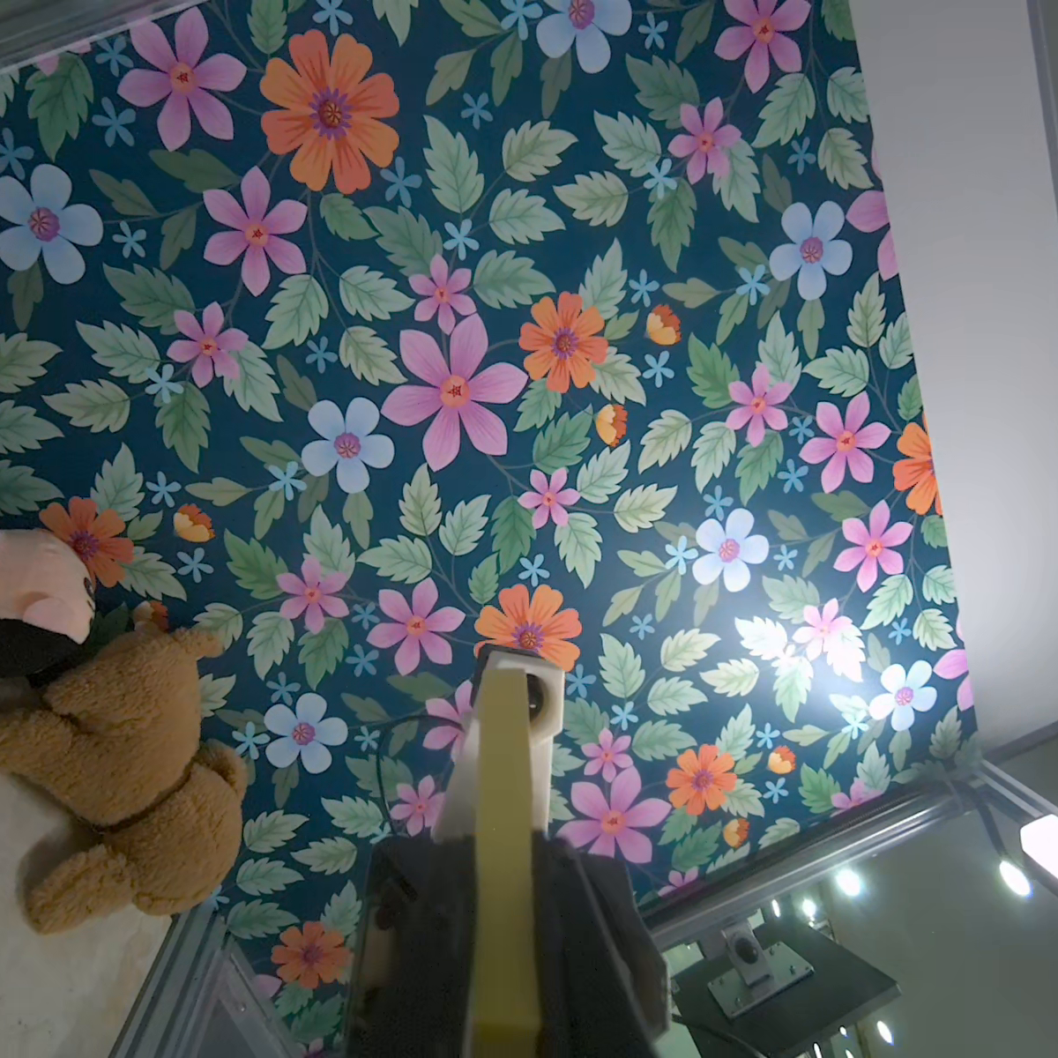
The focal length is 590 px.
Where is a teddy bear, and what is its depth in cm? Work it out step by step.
Position in the image: (115, 751)
Opposite edges: (83, 665), (170, 913)
Span in the image = sqrt((170 - 83)**2 + (913 - 665)**2) = 263 px
True span ~ 22.9 cm
Distance from the camera = focal length * true span / span in the image = 590 * 22.9 / 263 = 51.4 cm
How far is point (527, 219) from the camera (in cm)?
56.0
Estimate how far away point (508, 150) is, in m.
0.544
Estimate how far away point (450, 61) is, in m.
0.520
